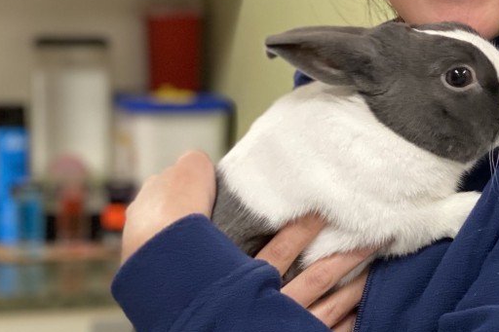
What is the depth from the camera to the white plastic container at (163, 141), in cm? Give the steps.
Opposite edges: (112, 138), (234, 138)
Real span parallel to the image plane: about 24.2 cm
Apparent span = 234 - 112 = 122 px
Focal length: about 1510 px
Distance from the camera = focal length * real span / apparent span = 1510 * 24.2 / 122 = 299.5 cm
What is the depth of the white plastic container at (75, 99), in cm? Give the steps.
Opposite edges: (95, 35), (95, 180)
Real span parallel to the image plane: about 31.2 cm
Apparent span = 180 - 35 = 145 px
Distance from the camera = focal length * real span / apparent span = 1510 * 31.2 / 145 = 324.9 cm
